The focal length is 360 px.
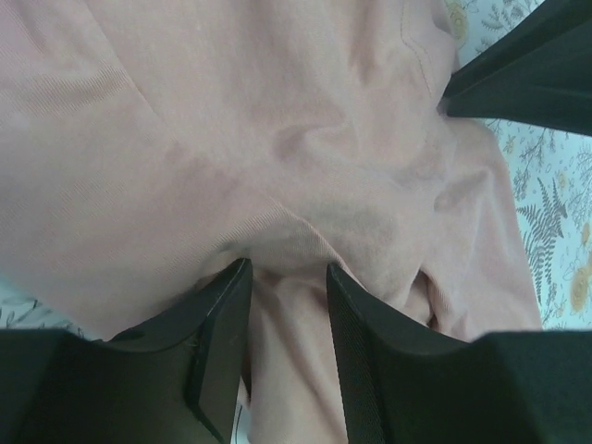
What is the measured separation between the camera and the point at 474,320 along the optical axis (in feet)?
0.73

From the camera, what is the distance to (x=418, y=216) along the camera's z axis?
179mm

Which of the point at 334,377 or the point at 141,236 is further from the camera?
the point at 334,377

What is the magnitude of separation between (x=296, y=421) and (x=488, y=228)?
0.17m

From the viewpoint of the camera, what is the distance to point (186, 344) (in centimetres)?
6.7

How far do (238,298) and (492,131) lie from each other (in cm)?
20.3

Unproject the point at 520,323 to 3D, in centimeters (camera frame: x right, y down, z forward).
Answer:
(16.1, 6.8, 24.9)

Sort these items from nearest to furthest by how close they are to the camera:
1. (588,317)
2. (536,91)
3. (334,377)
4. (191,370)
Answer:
(191,370), (334,377), (536,91), (588,317)

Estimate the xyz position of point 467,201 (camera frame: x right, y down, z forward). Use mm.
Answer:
(107, -14, 215)

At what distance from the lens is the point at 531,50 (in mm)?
175

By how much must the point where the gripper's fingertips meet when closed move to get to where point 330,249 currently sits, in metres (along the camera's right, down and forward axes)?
(0.019, -0.008, -0.001)

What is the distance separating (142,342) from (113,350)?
29 millimetres

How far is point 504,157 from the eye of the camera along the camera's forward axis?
26.0cm

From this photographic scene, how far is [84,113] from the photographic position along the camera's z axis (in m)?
0.12

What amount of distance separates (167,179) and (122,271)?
0.116 feet

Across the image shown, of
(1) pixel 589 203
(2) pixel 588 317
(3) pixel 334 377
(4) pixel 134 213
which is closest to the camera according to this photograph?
(4) pixel 134 213

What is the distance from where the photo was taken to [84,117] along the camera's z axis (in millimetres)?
115

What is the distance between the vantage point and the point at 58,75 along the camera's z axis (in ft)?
0.36

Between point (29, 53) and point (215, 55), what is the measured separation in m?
0.06

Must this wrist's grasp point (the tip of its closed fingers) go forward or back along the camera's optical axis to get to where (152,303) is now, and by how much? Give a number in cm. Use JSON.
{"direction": "back", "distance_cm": 1.9}

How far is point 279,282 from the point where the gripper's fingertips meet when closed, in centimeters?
0.8

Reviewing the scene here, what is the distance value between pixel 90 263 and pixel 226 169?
0.06m

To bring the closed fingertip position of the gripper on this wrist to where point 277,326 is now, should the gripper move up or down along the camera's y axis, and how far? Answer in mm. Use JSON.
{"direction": "down", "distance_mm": 24}

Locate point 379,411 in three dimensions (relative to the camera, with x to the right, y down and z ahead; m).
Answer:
(0.016, 0.032, 0.061)

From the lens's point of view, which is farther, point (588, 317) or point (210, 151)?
point (588, 317)

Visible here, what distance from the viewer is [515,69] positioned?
17.4 cm

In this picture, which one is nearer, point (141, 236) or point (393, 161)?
point (141, 236)
